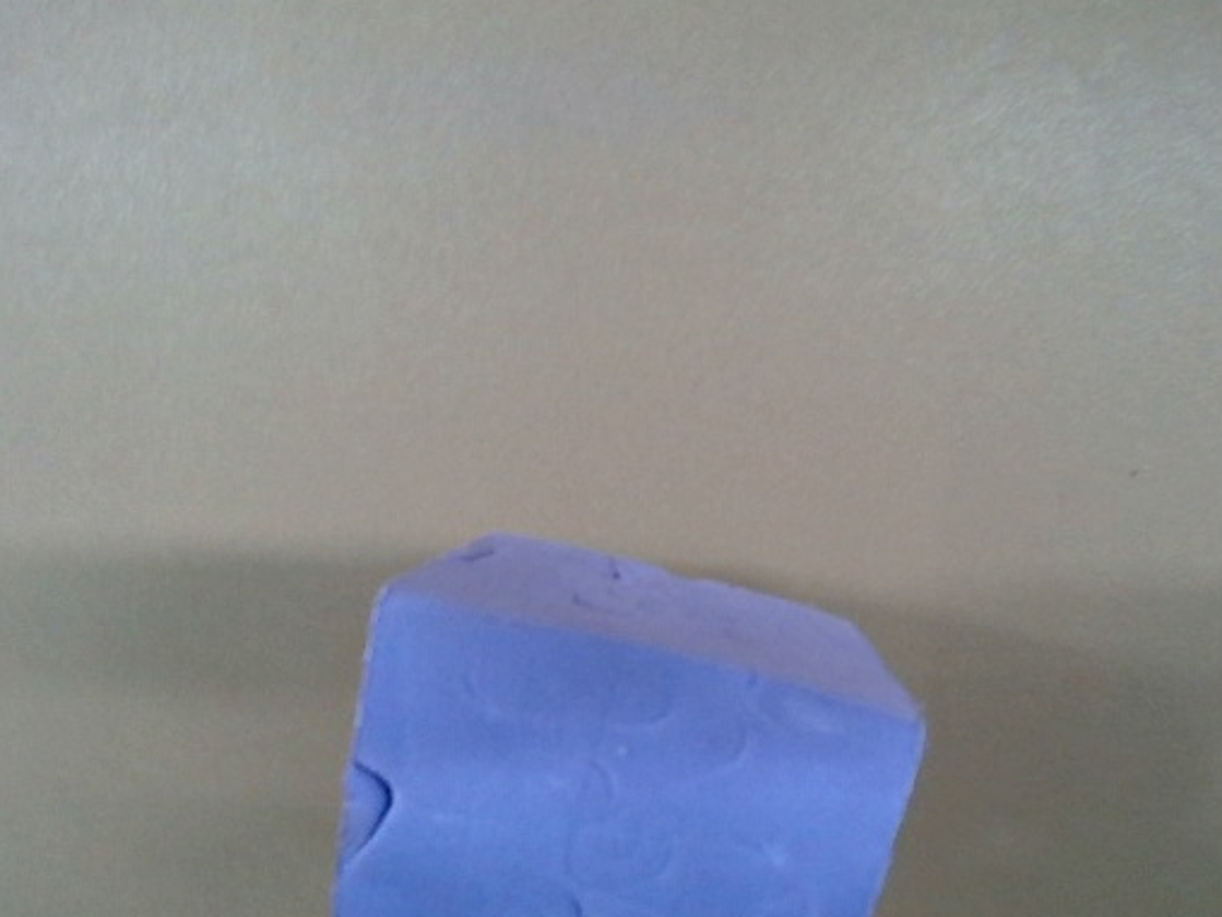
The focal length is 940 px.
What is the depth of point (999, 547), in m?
0.193
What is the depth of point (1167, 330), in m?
0.182
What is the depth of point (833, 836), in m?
0.097
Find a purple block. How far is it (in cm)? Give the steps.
Location: (631, 776)
Opposite edges: (348, 791), (872, 905)
Size in pixels = sqrt((872 - 348)**2 + (905 - 791)**2) = 536 px
Actual size ~ 5.6 cm
Distance from the camera = focal length * actual size / size in pixels = 940 * 5.6 / 536 = 9.8 cm
